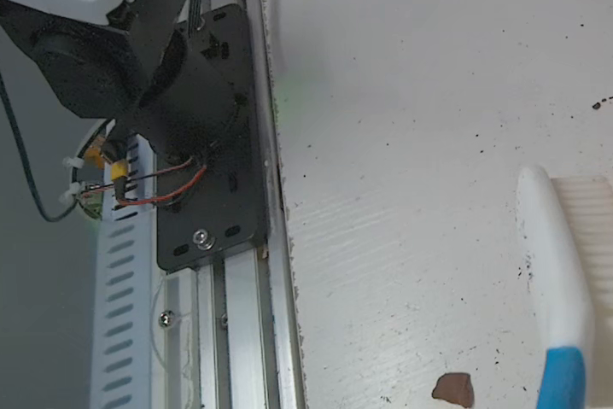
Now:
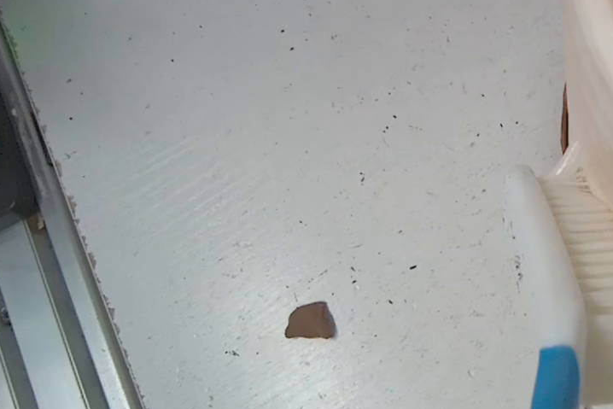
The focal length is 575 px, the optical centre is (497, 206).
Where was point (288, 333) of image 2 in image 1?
[434, 394]
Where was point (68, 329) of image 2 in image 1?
[267, 345]
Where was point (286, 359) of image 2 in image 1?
out of view
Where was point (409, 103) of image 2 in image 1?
hidden
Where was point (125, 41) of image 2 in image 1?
[352, 123]
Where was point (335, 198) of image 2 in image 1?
[493, 287]
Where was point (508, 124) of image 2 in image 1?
out of view
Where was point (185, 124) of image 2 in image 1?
[384, 198]
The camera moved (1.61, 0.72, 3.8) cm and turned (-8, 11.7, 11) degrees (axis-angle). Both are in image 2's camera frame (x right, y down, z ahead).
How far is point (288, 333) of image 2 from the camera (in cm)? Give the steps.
Same point in image 1: (434, 394)
Lens distortion: small, but non-square pixels can throw off triangulation
Depth ≈ 26.6 cm
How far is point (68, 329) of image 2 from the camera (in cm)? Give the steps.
Same point in image 1: (267, 345)
Lens distortion: small, but non-square pixels can throw off triangulation
Depth ≈ 27.2 cm
